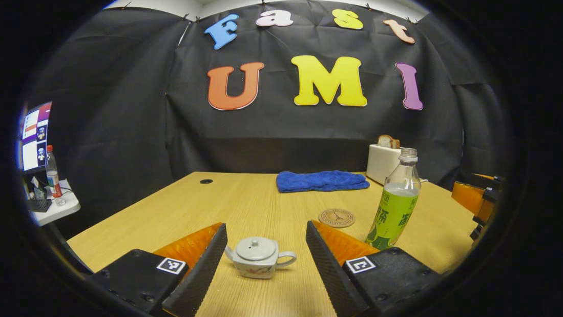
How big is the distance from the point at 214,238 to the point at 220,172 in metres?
0.743

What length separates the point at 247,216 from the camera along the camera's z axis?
36.5 cm

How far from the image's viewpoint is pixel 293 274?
18.2cm

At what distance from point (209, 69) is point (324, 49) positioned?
2.146 ft

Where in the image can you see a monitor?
(34, 136)

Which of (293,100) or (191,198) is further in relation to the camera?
(293,100)

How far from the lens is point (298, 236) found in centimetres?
28.4

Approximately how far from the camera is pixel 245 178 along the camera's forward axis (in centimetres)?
69.5

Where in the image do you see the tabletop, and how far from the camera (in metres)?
[255, 201], 0.452 metres

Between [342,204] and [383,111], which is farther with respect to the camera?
[383,111]

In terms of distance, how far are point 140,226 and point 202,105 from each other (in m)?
0.735

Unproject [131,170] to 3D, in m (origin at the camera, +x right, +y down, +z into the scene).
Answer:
(-0.751, 0.069, 0.568)

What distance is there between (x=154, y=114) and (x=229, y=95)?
45.4cm

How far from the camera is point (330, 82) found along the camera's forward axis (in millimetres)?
670

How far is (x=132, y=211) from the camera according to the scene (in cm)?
28.3

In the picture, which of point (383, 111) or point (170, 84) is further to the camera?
point (170, 84)

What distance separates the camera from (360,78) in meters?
0.636

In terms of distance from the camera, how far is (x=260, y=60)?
2.372 ft

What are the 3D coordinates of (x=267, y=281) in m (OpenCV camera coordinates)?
(-0.014, 0.196, 0.166)
